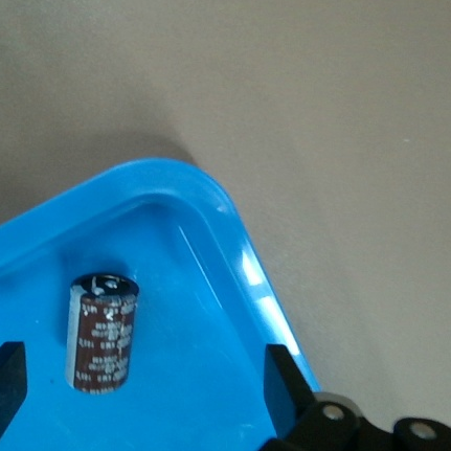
Jaw opening for the capacitor seen at 103,333? A rough figure will do. Spell it out. Three centimetres.
How long is the capacitor seen at 103,333 physically? A rough figure will do. Spell it out. Five centimetres.
How far is the capacitor seen at 103,333 from me, looking through this camera? A rough figure will do. Spell it out. Seventeen centimetres.
